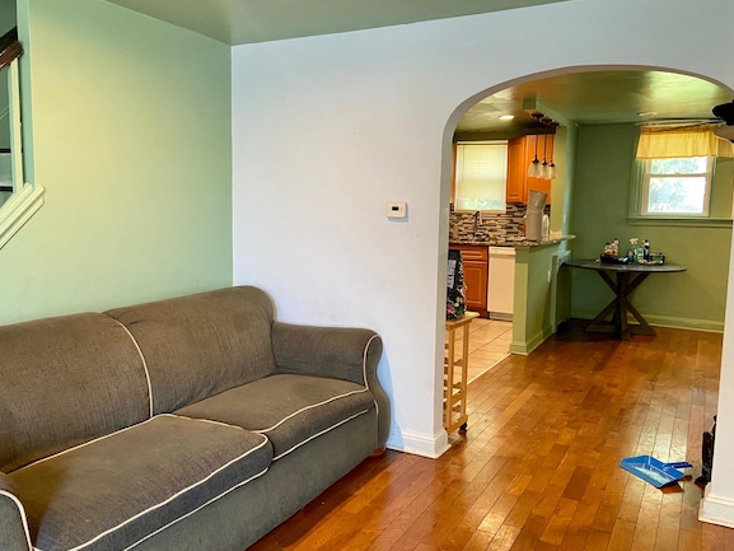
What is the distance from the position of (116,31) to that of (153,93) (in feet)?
1.08

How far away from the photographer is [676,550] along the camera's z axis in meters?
2.31

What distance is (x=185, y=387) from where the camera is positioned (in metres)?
2.68

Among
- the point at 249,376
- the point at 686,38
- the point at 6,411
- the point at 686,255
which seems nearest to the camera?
the point at 6,411

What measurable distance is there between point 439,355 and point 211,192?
5.32ft

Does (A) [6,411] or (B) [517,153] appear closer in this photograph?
(A) [6,411]

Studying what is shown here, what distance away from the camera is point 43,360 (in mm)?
2229

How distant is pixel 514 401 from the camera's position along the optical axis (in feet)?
13.4

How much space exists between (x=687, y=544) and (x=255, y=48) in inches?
129

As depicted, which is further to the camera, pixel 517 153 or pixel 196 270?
pixel 517 153

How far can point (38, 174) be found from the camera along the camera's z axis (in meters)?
2.56

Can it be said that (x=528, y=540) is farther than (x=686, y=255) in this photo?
No

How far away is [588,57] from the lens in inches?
105

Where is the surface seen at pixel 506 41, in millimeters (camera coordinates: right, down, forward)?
(671, -1121, 2832)

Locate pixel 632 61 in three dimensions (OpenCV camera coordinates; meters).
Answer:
(1.17, -0.94, 2.59)

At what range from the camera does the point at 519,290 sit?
5295mm

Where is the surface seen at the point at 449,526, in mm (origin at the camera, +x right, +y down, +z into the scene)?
(348, 1054, 2477)

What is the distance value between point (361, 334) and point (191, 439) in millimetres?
1189

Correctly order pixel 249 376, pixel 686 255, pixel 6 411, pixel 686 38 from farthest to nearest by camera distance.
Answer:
pixel 686 255, pixel 249 376, pixel 686 38, pixel 6 411

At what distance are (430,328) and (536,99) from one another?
2775 mm

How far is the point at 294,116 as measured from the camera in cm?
339

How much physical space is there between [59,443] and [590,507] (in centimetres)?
223

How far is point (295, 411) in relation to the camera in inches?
99.2
